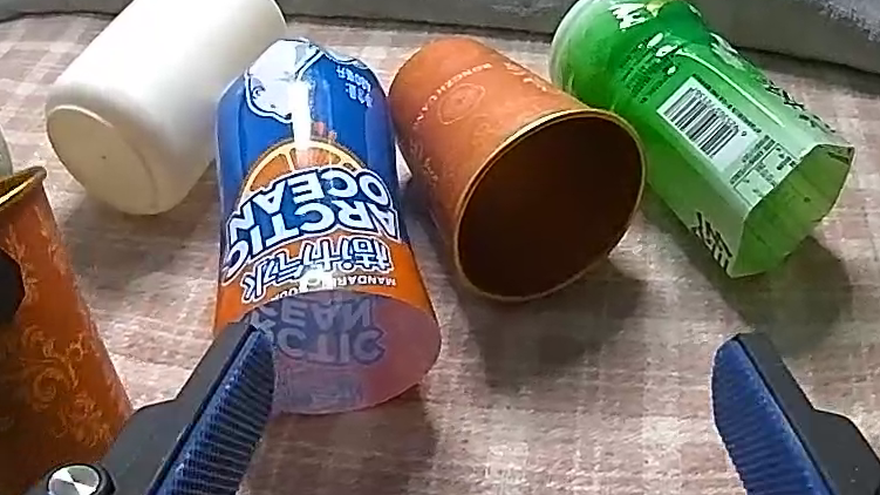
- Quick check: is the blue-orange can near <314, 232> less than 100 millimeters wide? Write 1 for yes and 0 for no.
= 1
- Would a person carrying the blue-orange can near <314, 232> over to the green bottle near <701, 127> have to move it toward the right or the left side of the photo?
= right
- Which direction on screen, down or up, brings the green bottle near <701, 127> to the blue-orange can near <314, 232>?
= down
